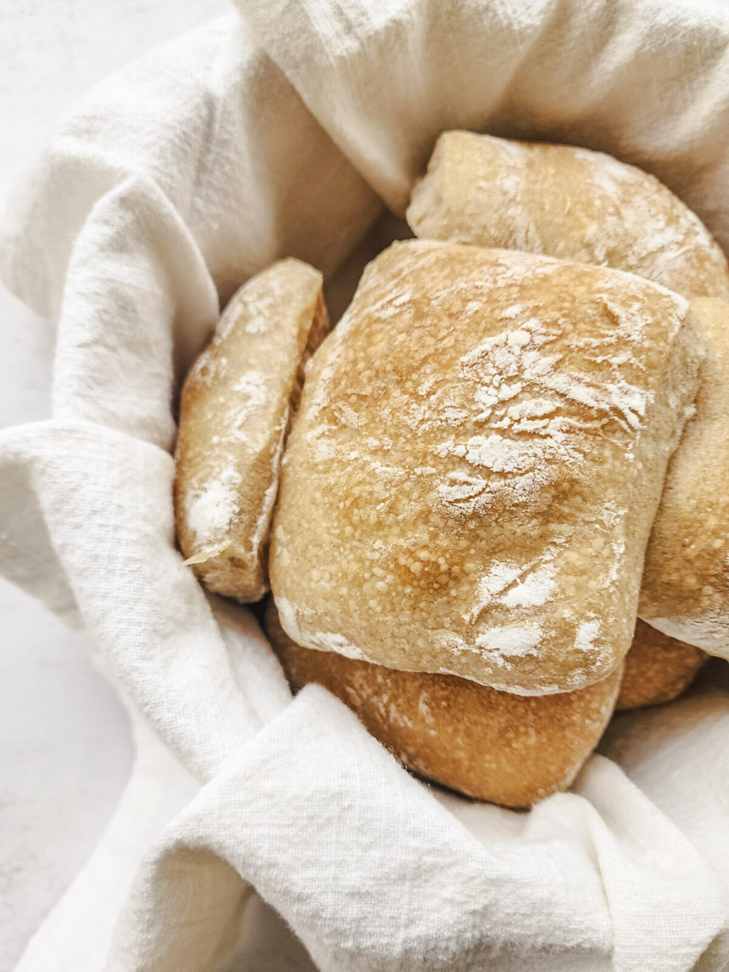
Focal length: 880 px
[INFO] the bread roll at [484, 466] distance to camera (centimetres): 20.4
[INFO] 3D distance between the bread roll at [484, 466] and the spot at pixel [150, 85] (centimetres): 14.4
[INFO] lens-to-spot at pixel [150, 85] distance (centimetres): 24.4
